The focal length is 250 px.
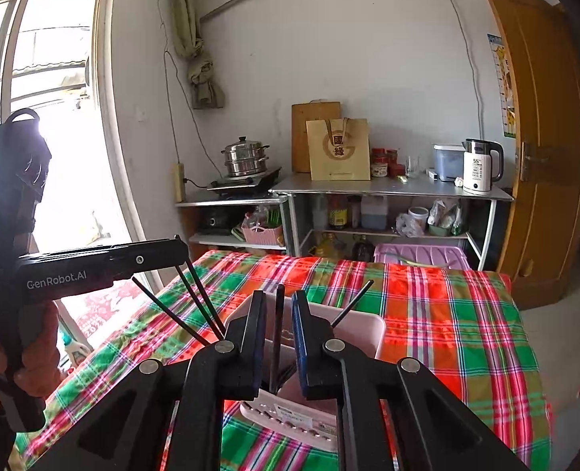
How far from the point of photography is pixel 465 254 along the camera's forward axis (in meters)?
1.17

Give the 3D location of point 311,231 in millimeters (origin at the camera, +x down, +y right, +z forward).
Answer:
(-25, 132, 1519)

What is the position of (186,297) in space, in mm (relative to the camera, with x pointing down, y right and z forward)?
(137, -227, 495)

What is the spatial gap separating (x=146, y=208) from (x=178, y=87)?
809 mm

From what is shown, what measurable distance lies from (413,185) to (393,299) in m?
0.84

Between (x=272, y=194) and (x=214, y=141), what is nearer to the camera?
(x=272, y=194)

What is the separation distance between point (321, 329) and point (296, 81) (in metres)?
1.59

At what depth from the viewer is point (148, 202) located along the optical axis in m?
1.23

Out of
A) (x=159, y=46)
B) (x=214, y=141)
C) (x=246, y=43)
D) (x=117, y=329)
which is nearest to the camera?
(x=117, y=329)

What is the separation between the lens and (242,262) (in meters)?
0.61

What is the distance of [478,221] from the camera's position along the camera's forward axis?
109.9 centimetres

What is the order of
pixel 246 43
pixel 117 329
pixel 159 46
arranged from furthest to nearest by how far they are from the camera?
pixel 246 43 → pixel 159 46 → pixel 117 329

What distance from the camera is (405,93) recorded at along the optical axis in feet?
3.75

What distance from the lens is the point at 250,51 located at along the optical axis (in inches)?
51.30

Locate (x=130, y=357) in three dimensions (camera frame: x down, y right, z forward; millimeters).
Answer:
(219, -281, 328)

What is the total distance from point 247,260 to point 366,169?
33.68 inches

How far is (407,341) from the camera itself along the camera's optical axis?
325mm

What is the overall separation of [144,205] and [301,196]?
2.911 ft

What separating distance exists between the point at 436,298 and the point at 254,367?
441mm

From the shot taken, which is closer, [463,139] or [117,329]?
[117,329]

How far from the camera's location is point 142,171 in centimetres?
115.4

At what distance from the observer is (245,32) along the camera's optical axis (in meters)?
1.24

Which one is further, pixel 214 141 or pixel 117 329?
pixel 214 141
